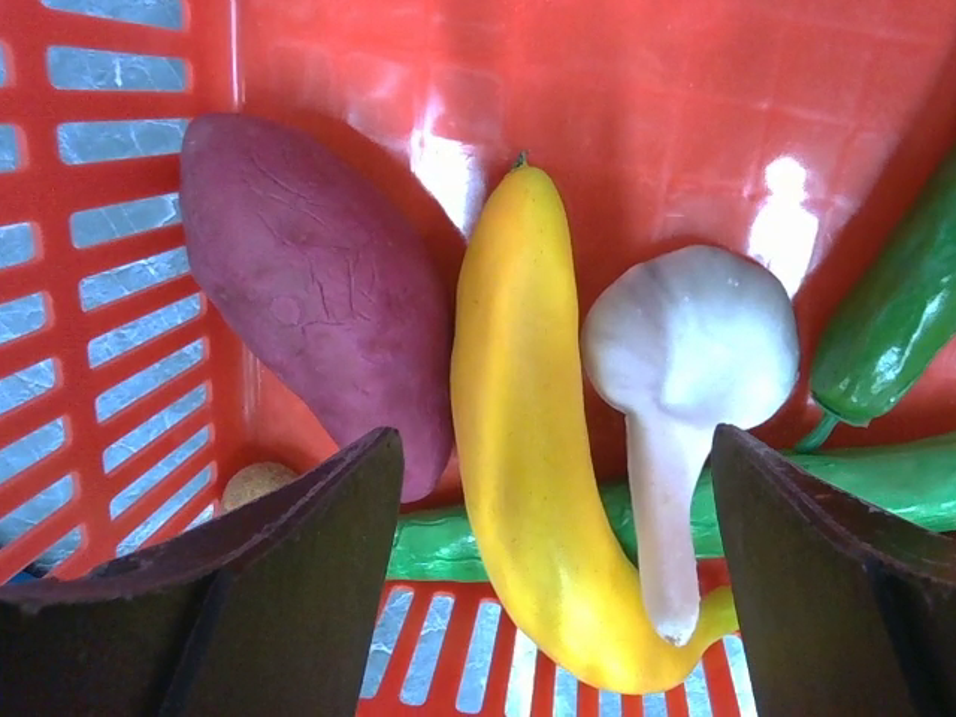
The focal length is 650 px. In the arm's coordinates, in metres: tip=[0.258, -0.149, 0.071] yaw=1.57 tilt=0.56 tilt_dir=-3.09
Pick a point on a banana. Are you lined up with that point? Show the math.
Banana: pixel (525, 450)
Where the gripper would land: (556, 417)
Gap right in the picture ~ -0.008 m
Gap up in the picture ~ -0.007 m
Picture right, in the arm's axes = (cos(yaw), sin(yaw)) = (cos(1.57), sin(1.57)) = (0.001, 1.000)
Picture up, in the arm's axes = (-sin(yaw), cos(yaw)) = (-1.000, 0.001)
Move = gap right * picture right + gap up * picture up = -0.008 * (0.001, 1.000) + (-0.007) * (-1.000, 0.001) = (0.007, -0.008) m
New position = tip + move = (0.258, -0.149) + (0.007, -0.008) = (0.265, -0.157) m
Distance to move = sqrt(0.007**2 + (-0.008)**2) = 0.011 m
Lined up (within 0.02 m)? 0.011 < 0.02, so yes
